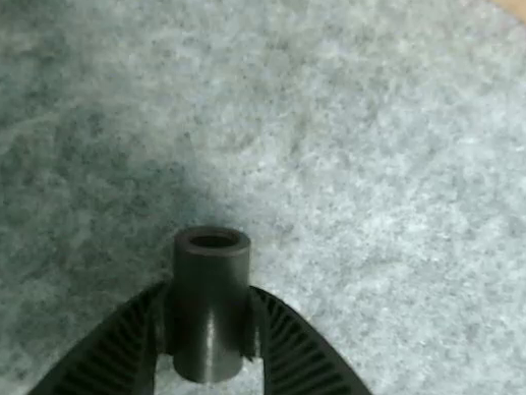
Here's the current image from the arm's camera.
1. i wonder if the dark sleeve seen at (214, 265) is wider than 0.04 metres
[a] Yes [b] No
b
